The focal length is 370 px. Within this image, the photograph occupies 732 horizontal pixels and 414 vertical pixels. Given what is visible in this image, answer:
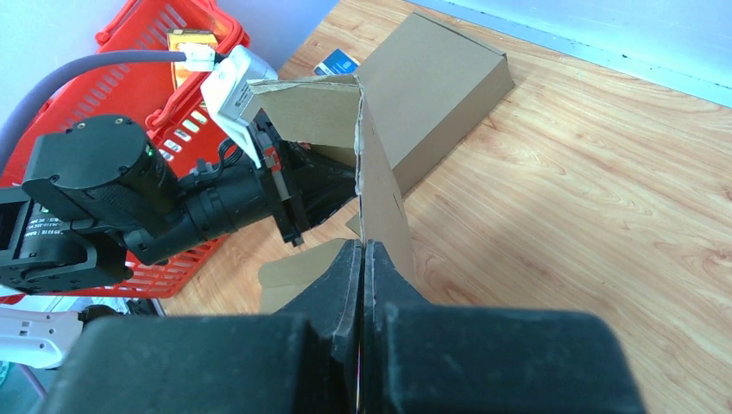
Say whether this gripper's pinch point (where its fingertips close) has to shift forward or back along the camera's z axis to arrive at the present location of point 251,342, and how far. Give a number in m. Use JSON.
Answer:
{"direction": "back", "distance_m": 0.117}

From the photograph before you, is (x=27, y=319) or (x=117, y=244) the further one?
(x=27, y=319)

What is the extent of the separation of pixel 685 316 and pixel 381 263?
0.39 m

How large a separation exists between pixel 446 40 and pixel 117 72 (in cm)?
54.9

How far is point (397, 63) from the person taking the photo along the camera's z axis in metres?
0.54

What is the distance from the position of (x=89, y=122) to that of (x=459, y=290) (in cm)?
39.0

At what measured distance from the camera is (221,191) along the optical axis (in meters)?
0.28

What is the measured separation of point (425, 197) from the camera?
511 mm

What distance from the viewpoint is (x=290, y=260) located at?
1.787 ft

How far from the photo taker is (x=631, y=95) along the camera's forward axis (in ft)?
1.45

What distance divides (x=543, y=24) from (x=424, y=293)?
0.43 m

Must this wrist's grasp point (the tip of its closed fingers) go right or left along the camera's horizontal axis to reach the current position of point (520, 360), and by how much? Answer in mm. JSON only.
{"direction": "right", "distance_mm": 19}

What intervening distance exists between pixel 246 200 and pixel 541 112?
399 millimetres

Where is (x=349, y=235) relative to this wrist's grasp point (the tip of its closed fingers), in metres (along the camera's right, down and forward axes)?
(-0.013, 0.026, 0.391)

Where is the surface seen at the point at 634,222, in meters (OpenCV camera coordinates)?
(0.291, 0.018, 0.393)

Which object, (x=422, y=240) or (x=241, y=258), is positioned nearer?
(x=422, y=240)

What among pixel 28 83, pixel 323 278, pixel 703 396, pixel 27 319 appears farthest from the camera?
pixel 28 83

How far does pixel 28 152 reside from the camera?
61.4 centimetres

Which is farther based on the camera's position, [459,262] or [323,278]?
[459,262]

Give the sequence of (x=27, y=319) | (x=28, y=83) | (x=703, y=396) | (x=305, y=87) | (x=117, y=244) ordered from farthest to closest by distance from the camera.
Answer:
(x=28, y=83) → (x=27, y=319) → (x=703, y=396) → (x=117, y=244) → (x=305, y=87)

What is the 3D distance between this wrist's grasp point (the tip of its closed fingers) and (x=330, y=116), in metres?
0.08

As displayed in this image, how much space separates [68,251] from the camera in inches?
10.00

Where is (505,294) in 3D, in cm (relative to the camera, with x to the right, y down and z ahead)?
(16.3, 10.2, 42.1)

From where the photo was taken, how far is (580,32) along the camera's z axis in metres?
0.50

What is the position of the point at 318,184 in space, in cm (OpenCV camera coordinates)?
(-3.8, -1.8, 32.4)

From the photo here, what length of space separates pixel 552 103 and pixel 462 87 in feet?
0.40

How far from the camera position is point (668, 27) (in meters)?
0.41
